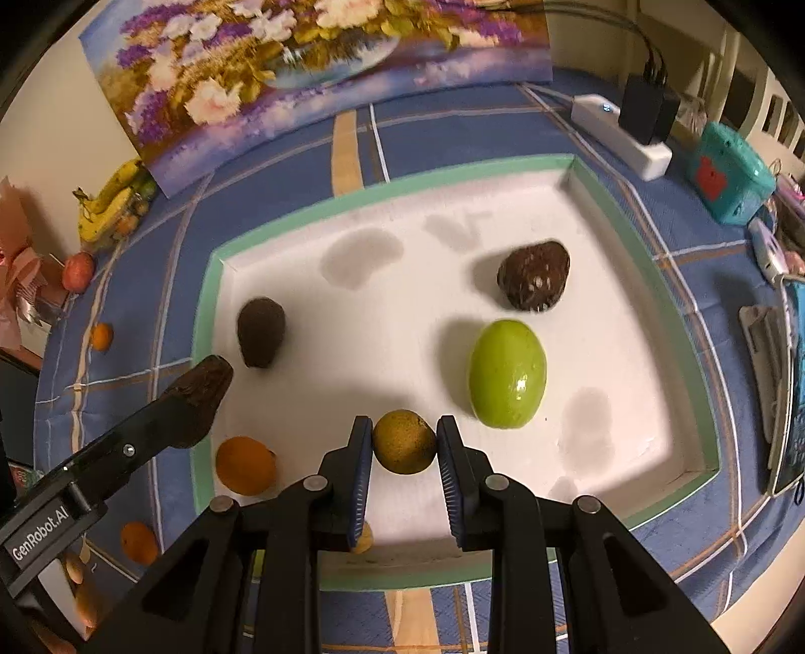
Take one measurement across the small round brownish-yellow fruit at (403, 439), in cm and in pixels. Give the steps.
Physical size ~ 2.6 cm
Endpoints: (400, 409), (408, 475)
Apparent size = sqrt((408 - 400)**2 + (475 - 409)**2) = 66 px
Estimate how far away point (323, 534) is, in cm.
6.5
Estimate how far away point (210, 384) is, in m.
0.131
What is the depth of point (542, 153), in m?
0.214
